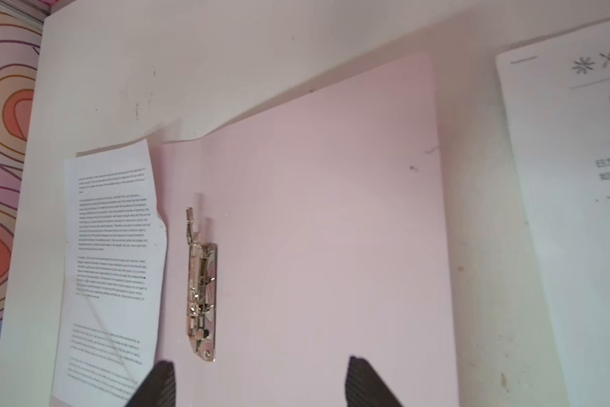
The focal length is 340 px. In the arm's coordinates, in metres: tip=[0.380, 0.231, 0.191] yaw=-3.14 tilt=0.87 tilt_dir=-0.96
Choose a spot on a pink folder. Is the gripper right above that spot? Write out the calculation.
Pink folder: at (310, 187)
Spot straight below the gripper: (397, 308)
Offset right in the image ~ -0.062 m
Offset up in the image ~ 0.086 m
Image right, in the arm's axes = (cos(yaw), sin(yaw)) = (cos(-3.14), sin(-3.14)) = (-1.000, -0.002)
Image up, in the arm's axes = (-sin(yaw), cos(yaw)) = (0.002, -1.000)
Move = offset right * image right + offset up * image up = -0.062 * (-1.000, -0.002) + 0.086 * (0.002, -1.000) = (0.062, -0.086) m
New position = tip + move = (0.380, 0.231) + (0.062, -0.086) = (0.442, 0.145) m
Distance to move = sqrt(0.062**2 + (-0.086)**2) = 0.106 m
Lined up (within 0.02 m)? 0.106 >= 0.02, so no
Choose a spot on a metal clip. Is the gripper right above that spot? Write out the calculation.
Metal clip: at (201, 295)
Spot straight below the gripper: (397, 308)
Offset right in the image ~ -0.181 m
Offset up in the image ~ 0.000 m
Image right, in the arm's axes = (cos(yaw), sin(yaw)) = (cos(-3.14), sin(-3.14)) = (-1.000, -0.002)
Image up, in the arm's axes = (-sin(yaw), cos(yaw)) = (0.002, -1.000)
Move = offset right * image right + offset up * image up = -0.181 * (-1.000, -0.002) + 0.000 * (0.002, -1.000) = (0.181, 0.000) m
New position = tip + move = (0.380, 0.231) + (0.181, 0.000) = (0.561, 0.231) m
Distance to move = sqrt(0.181**2 + 0.000**2) = 0.181 m
Lined up (within 0.02 m)? 0.181 >= 0.02, so no
